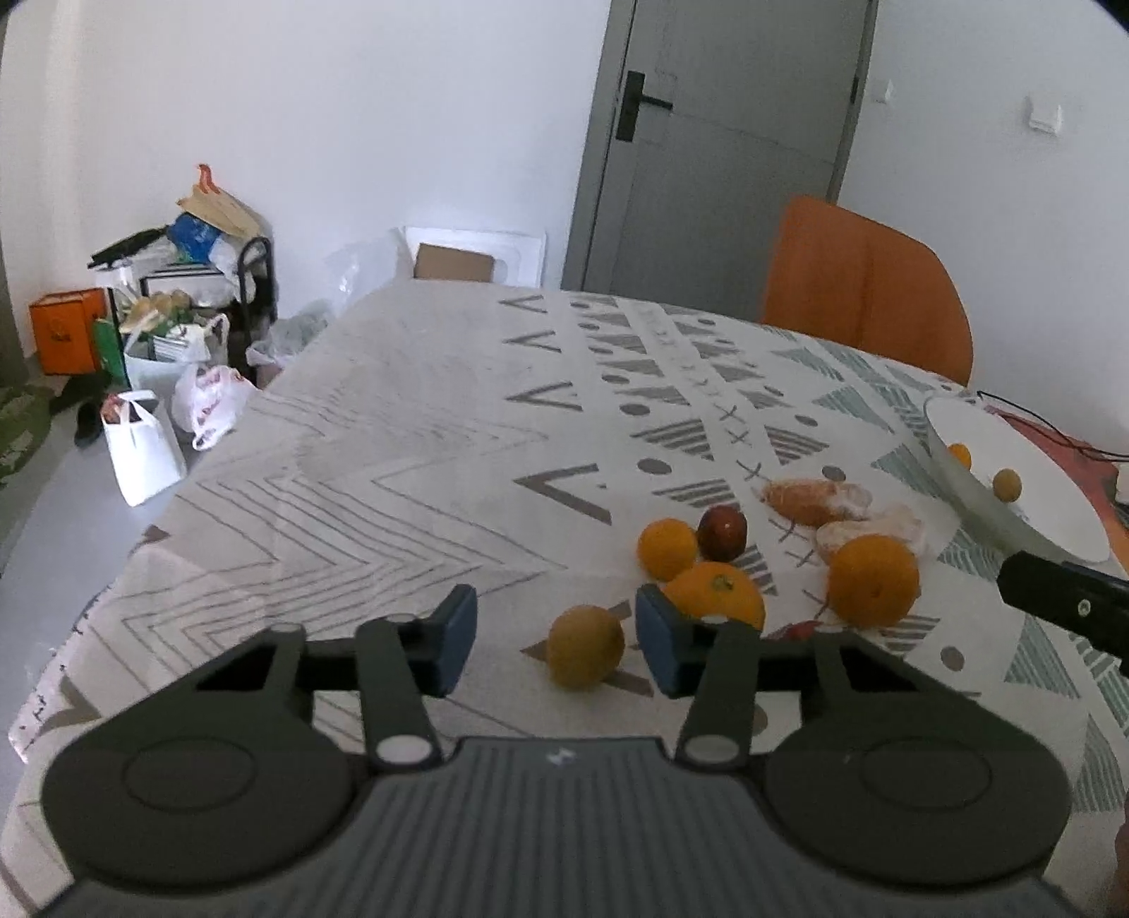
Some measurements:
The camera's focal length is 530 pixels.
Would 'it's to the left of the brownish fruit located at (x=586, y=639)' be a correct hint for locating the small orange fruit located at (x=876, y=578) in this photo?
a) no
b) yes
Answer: a
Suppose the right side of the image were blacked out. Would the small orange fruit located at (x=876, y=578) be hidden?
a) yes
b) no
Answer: a
